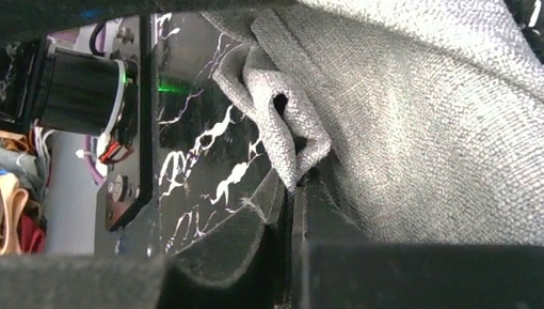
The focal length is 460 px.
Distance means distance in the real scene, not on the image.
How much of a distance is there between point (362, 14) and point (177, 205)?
0.200 meters

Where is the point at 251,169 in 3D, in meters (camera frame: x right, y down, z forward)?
(-0.009, 0.006, 0.212)

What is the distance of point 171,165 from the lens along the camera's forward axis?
292mm

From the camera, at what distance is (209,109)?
25.9 centimetres

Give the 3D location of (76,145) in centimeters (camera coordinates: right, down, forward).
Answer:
(-21.3, -1.0, 52.9)

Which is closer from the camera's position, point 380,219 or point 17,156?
point 380,219

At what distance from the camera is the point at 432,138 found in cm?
11.0

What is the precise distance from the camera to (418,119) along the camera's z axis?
0.113 metres

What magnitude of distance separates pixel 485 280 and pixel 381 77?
10.1 cm

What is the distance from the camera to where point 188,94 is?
289mm

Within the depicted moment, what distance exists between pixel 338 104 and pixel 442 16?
5.0cm

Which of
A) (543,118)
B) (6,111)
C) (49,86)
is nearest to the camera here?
(543,118)

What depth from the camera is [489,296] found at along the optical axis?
0.101ft

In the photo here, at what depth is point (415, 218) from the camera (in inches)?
4.62

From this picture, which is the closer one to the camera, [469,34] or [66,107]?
[469,34]

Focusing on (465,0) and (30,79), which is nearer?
(465,0)

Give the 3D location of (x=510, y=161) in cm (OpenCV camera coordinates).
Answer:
(4.9, 0.2, 9.1)

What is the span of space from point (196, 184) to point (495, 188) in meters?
0.186

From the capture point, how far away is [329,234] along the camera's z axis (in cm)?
8.9

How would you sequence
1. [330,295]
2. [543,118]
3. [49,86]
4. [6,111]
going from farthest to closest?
1. [49,86]
2. [6,111]
3. [543,118]
4. [330,295]

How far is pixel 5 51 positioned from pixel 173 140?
12.1cm

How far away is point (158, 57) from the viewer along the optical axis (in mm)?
354

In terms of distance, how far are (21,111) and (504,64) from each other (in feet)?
1.012
